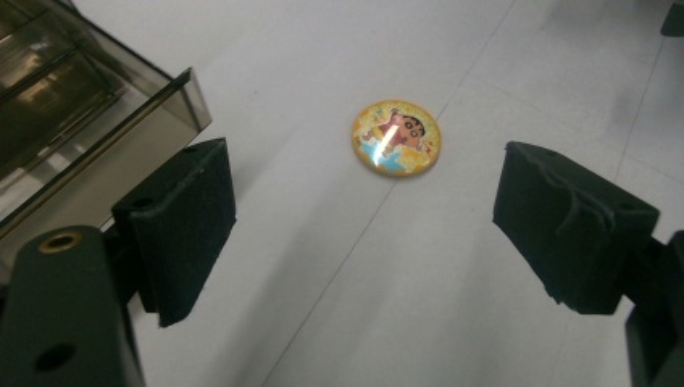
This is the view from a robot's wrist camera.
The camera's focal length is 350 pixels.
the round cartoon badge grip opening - 4.3cm
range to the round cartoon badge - 17.2cm
